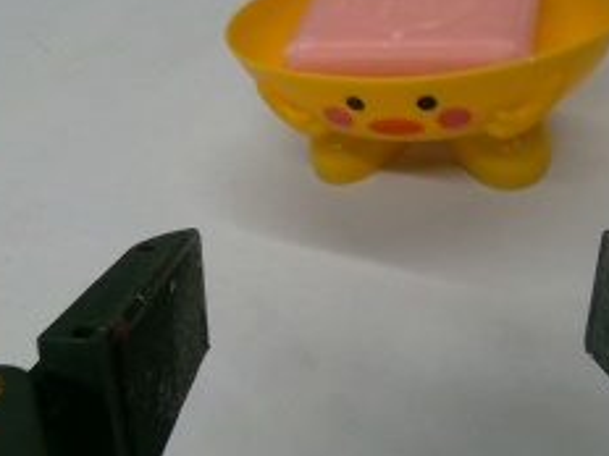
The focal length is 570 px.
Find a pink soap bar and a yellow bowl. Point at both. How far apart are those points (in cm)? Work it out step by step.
Pink soap bar: at (408, 22), depth ≈ 17.1 cm
Yellow bowl: at (507, 93), depth ≈ 15.6 cm
Gap in the image plane ≈ 3.6 cm
Depth gap = 17.1 - 15.6 = 1.5 cm
Total distance = √(gap in the image plane² + depth gap²) = √(3.6² + 1.5²) = 3.9 cm
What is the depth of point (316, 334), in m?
0.180
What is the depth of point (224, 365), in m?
0.180
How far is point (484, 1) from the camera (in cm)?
17.1
